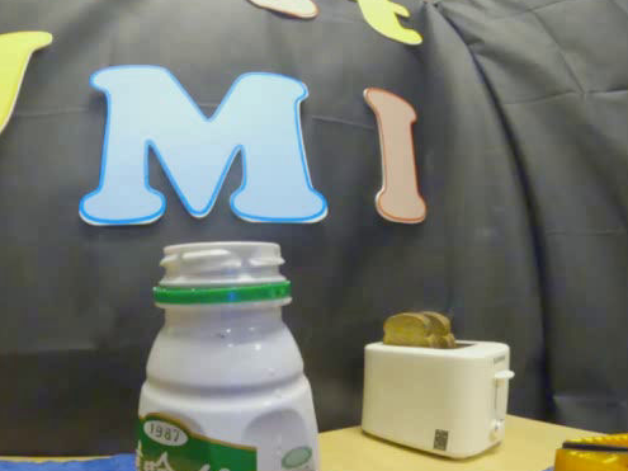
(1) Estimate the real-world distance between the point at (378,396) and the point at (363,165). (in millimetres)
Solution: 435 millimetres
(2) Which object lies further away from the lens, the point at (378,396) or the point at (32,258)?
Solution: The point at (378,396)
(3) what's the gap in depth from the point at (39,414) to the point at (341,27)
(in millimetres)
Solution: 415 millimetres
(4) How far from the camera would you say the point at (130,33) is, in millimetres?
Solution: 553 millimetres
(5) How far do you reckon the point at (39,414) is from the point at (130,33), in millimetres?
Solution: 674 millimetres
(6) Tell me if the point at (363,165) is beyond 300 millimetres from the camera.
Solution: Yes
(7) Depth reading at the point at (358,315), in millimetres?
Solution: 655 millimetres
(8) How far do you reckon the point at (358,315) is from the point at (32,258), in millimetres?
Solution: 497 millimetres
